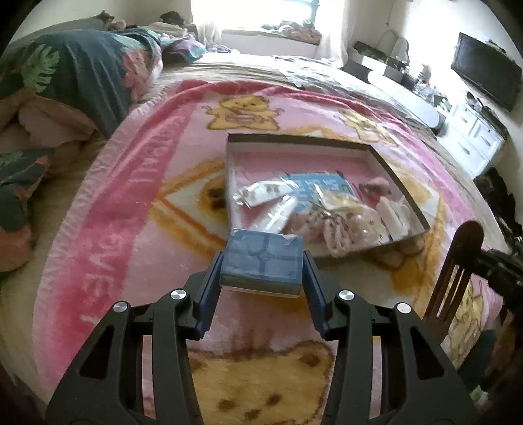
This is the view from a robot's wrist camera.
(1) How wide is the small blue box seen at [260, 262], so I know how far to open the claw?
Solution: 4.0 centimeters
(2) So how far away from us is the small blue box seen at [260, 262] in this picture?
Solution: 9.8 centimeters
